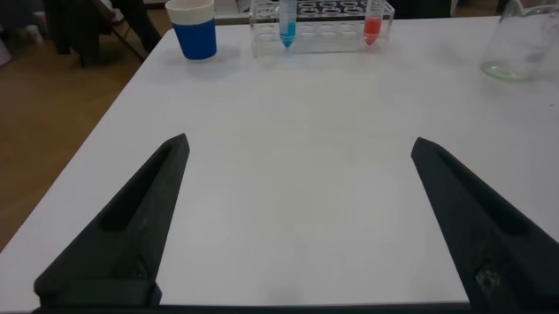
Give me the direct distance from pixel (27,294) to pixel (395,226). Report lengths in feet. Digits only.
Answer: 1.0
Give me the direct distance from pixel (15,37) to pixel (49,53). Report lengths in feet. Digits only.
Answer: 2.1
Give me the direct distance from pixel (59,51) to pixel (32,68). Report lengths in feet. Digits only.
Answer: 1.2
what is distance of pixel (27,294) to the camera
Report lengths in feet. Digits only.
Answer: 0.7
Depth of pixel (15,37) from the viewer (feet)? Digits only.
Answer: 8.5
